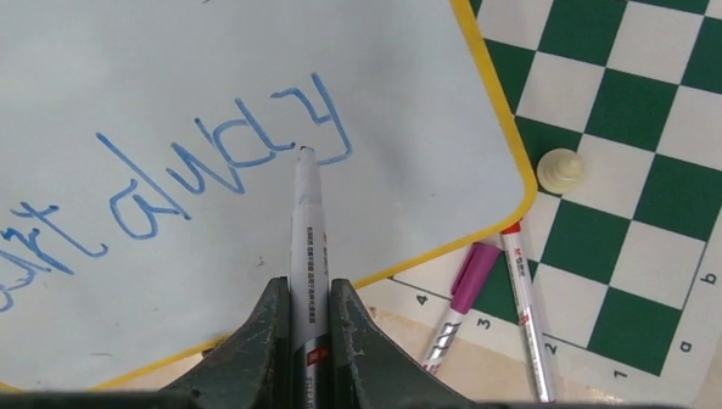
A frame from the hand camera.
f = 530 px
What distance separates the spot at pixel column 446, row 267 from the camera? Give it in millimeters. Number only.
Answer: 308
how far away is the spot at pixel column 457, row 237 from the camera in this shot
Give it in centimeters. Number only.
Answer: 28.1
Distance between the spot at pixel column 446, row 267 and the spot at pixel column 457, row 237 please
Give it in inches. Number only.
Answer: 1.3
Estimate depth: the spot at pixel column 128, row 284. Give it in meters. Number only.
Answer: 0.262
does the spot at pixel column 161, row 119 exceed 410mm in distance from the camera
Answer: no
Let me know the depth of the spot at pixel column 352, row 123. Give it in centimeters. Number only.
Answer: 21.8
